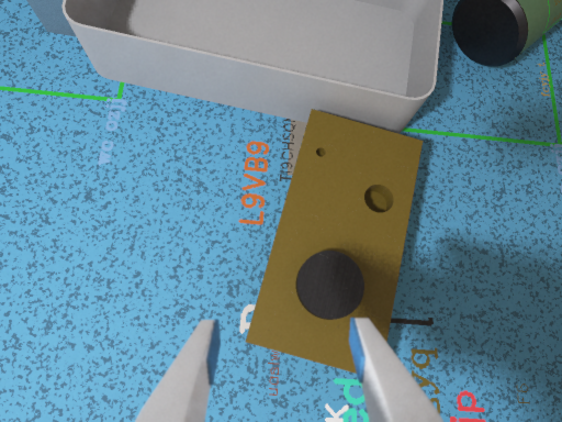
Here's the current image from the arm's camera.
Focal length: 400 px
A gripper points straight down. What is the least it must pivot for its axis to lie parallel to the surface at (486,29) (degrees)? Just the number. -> 0
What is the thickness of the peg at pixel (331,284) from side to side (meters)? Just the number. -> 0.042
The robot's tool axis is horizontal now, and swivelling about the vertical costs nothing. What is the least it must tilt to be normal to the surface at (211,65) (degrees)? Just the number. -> 0
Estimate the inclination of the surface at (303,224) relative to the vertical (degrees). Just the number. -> 90
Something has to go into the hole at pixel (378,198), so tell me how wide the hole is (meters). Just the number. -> 0.020
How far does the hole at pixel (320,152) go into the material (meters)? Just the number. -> 0.005
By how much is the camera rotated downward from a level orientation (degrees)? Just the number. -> 73
